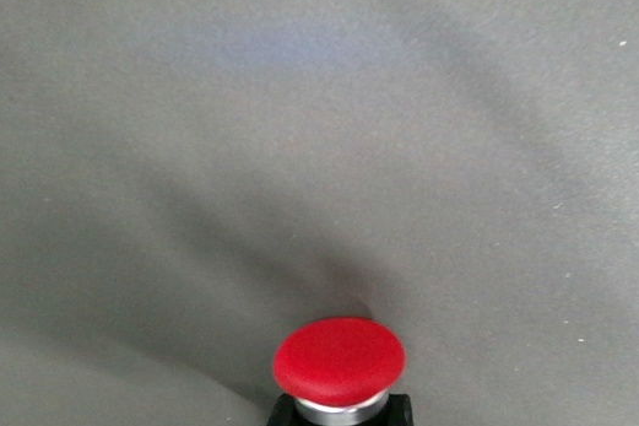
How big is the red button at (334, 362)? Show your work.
Physical size ≈ 3.8 cm
Edges: (274, 362), (404, 362)
Apparent size = 404 - 274 = 130 px
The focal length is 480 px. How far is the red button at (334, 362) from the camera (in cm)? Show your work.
Depth = focal length * physical size / apparent size = 480 * 3.8 / 130 = 14.0 cm
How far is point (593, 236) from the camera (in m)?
0.144
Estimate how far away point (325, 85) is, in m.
0.128
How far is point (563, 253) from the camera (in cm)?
14.6
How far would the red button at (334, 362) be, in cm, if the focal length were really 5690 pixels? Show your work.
Depth = focal length * physical size / apparent size = 5690 * 3.8 / 130 = 166.3 cm
